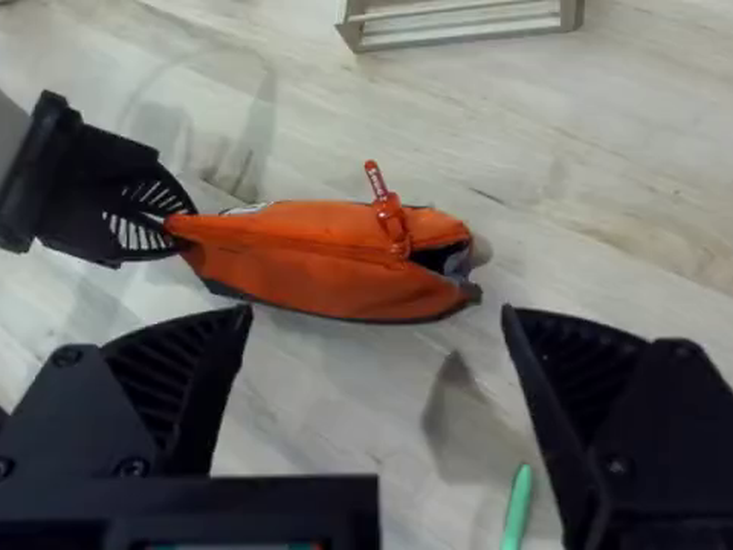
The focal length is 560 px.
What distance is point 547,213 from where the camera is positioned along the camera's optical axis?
15.76 inches

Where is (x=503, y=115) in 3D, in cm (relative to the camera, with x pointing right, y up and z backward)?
(10.5, 12.3, -42.7)

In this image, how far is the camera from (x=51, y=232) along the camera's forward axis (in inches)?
14.58

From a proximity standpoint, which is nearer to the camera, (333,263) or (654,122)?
(333,263)

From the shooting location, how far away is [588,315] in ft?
1.234

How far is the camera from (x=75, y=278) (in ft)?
1.814

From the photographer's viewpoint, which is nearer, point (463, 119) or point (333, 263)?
point (333, 263)

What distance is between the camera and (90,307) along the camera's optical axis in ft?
1.765

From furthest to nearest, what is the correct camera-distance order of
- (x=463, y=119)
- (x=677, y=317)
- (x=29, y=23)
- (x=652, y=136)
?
(x=29, y=23)
(x=463, y=119)
(x=652, y=136)
(x=677, y=317)

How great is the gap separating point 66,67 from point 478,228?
0.507 metres

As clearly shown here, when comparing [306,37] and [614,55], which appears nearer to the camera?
[614,55]

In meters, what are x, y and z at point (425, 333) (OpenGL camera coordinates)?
(0.044, -0.044, -0.415)

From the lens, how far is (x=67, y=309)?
548 millimetres

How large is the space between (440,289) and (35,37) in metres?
0.600

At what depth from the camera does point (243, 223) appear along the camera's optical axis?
1.225 ft

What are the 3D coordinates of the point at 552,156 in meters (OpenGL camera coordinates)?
(0.136, 0.087, -0.408)

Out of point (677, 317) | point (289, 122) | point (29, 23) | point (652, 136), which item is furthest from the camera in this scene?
point (29, 23)

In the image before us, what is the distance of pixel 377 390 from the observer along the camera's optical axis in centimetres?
42.0

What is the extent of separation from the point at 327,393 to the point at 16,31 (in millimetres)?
598

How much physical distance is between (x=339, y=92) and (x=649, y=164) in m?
0.256

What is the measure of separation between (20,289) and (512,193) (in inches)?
19.57

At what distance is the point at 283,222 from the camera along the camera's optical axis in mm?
367

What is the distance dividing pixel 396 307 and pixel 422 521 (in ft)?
0.492
